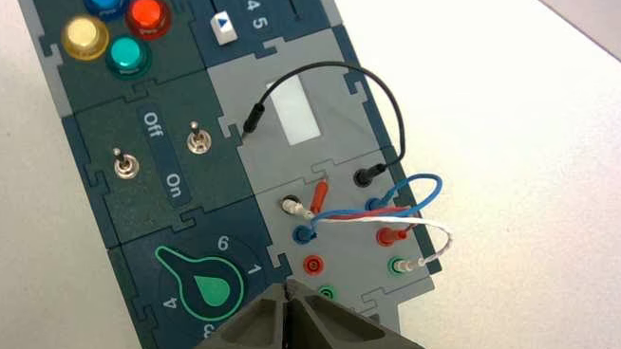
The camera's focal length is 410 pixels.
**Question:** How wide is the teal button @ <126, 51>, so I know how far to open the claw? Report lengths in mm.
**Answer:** approx. 25mm

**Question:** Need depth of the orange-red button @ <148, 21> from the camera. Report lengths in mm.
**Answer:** approx. 282mm

